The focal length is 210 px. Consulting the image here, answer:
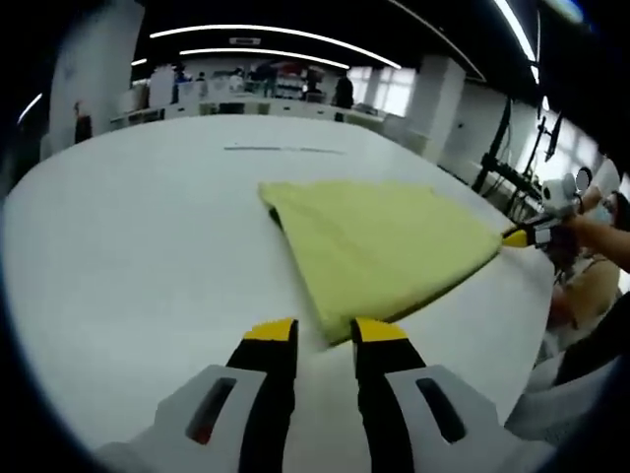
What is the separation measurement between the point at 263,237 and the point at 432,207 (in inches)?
11.27

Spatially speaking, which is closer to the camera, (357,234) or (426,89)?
(357,234)

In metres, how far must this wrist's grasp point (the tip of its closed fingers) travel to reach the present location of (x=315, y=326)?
0.019

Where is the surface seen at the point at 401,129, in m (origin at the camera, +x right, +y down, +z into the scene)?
(0.922, -1.206, 2.166)

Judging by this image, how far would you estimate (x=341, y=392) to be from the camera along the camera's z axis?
0.098 metres

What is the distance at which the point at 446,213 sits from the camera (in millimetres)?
325

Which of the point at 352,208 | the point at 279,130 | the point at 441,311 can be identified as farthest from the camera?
the point at 279,130

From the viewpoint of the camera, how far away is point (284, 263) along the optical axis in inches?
6.93

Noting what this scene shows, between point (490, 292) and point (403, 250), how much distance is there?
13.9 centimetres

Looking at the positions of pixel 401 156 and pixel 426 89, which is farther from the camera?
pixel 426 89

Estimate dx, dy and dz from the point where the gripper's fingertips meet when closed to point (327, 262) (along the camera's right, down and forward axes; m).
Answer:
(0.006, -0.024, 0.050)

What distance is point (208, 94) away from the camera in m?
1.615

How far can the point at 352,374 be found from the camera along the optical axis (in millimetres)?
108

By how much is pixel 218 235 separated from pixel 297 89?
5904 millimetres

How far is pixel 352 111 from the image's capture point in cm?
275.6

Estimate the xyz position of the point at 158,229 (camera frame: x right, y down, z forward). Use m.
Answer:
(-0.173, -0.002, 0.169)

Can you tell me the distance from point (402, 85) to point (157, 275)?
227.93 inches

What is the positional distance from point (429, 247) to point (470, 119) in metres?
5.195

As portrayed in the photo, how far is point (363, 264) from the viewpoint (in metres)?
0.180

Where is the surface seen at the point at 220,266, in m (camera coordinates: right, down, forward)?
(-0.086, 0.030, 0.157)

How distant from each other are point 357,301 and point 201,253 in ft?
0.451

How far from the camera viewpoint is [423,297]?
0.169m

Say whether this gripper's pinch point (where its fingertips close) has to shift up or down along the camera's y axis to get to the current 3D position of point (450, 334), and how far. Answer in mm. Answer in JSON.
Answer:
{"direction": "down", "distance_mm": 40}

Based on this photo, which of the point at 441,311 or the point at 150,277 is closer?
the point at 150,277

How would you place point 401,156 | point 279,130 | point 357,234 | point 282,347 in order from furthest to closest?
point 401,156, point 279,130, point 357,234, point 282,347

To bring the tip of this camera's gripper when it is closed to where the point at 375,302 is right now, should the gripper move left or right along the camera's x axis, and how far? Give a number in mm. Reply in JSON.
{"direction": "right", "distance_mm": 42}

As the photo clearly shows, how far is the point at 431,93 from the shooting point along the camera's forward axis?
3175mm
